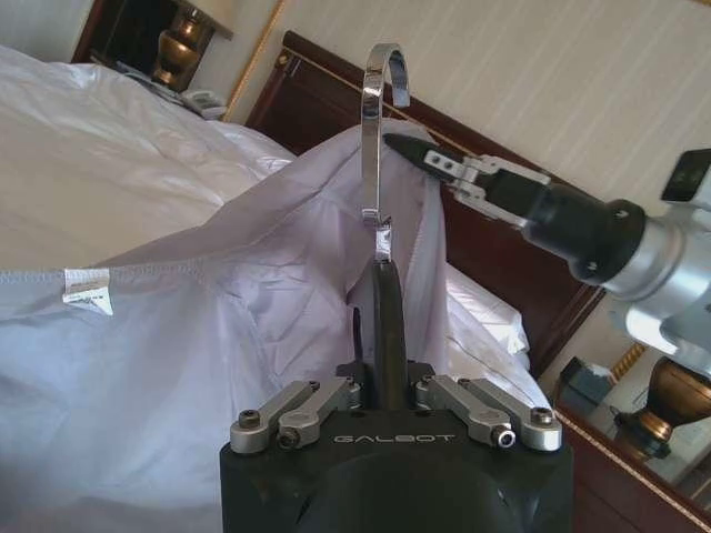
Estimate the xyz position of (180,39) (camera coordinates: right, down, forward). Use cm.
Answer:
(-95.3, -125.4, 233.3)

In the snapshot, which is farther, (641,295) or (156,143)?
(156,143)

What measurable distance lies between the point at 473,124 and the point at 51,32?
117.66 inches

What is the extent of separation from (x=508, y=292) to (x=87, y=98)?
1.640 m

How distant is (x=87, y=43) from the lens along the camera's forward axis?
3.086 metres

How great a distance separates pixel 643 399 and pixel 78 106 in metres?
2.018

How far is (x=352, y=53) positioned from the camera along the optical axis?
7.138 feet

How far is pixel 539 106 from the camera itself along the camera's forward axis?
1.807 m

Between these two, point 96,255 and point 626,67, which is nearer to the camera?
point 96,255

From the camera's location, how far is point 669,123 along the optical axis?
1615 millimetres

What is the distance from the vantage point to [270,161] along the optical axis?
1850 millimetres

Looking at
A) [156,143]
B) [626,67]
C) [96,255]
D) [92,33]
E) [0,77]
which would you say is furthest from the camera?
[92,33]

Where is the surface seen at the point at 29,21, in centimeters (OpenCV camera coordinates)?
(-216.3, -165.3, 286.4)

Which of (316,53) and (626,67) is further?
(316,53)

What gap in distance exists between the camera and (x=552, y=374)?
171.5cm

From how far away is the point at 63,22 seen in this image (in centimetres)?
300.2

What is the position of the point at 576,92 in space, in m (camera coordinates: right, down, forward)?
(0.879, -0.724, 1.749)

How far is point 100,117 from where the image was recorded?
1.130 meters

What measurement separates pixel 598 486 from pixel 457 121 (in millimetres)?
1457

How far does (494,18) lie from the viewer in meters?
1.885

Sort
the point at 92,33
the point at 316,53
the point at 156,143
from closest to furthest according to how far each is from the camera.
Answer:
the point at 156,143 < the point at 316,53 < the point at 92,33

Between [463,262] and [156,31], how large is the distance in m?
2.882

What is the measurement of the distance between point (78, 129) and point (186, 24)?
1.710 meters
